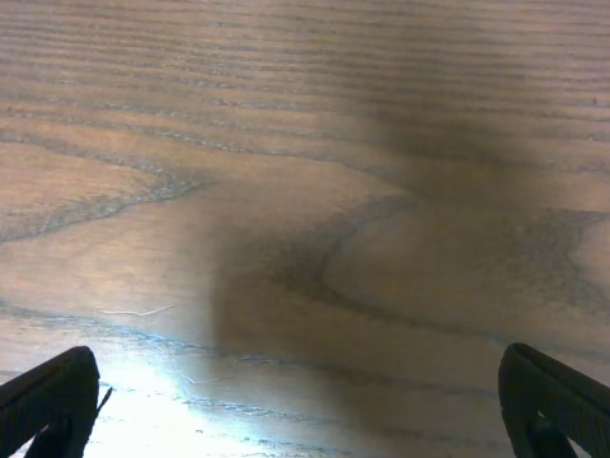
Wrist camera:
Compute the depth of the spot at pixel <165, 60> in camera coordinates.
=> Somewhere near 0.17 meters.
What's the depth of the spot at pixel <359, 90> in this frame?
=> Around 0.17 meters.
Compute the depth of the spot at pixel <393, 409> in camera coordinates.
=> It's about 0.15 meters away.
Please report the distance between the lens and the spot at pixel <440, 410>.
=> Estimated at 0.15 meters.
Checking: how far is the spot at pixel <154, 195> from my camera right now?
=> Close to 0.16 meters.
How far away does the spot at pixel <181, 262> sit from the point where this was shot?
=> 0.16 meters or so.
